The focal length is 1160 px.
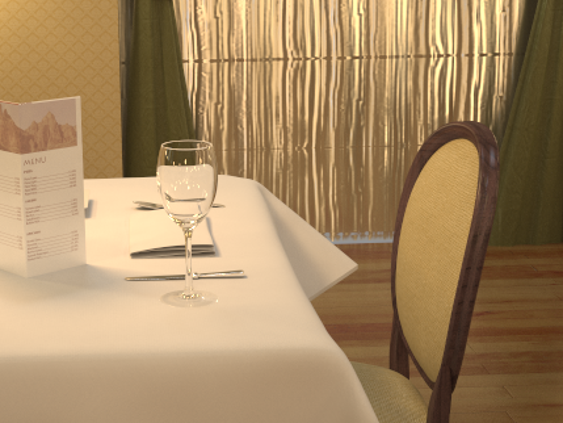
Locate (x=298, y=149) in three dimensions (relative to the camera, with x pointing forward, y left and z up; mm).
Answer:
(4860, -69, 260)

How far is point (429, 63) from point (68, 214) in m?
3.23

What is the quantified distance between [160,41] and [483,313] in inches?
63.7

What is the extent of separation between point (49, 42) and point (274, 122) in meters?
0.99

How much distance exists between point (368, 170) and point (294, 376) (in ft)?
11.3

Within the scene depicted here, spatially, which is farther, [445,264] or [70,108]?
[445,264]

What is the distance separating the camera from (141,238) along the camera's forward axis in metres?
1.99

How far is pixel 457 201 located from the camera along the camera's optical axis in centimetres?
196

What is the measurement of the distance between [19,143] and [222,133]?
3.07 m

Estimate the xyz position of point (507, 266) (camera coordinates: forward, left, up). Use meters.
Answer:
(4.62, -0.87, -0.21)

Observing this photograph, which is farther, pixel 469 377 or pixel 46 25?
pixel 46 25

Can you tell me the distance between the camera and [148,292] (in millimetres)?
1728

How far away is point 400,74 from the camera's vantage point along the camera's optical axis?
4852 millimetres

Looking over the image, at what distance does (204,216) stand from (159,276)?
19cm

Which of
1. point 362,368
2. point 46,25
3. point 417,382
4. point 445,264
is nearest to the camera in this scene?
point 445,264

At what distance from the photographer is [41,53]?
446 centimetres

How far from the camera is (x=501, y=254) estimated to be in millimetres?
4788

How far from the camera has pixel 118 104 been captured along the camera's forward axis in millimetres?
4549

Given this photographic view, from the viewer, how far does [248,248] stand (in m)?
1.97

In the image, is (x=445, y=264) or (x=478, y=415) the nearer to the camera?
(x=445, y=264)

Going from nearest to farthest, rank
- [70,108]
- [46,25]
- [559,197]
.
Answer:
[70,108] < [46,25] < [559,197]

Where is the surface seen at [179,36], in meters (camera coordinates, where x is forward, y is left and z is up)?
(4.70, 0.42, 0.71)

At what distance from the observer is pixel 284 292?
1.74 m
